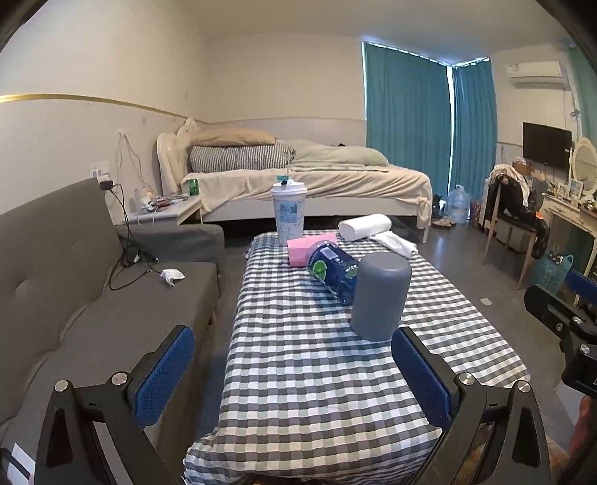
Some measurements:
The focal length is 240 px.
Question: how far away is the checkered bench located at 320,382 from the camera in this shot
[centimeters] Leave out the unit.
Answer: 22.9

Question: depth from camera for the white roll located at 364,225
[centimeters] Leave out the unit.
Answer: 61.2

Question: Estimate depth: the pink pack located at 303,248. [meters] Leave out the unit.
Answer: 0.461

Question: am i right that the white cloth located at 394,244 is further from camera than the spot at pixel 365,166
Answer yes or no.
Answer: No.

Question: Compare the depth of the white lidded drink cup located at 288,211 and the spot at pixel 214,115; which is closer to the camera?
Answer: white lidded drink cup located at 288,211

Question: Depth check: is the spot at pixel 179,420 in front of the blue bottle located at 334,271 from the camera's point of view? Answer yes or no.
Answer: No.

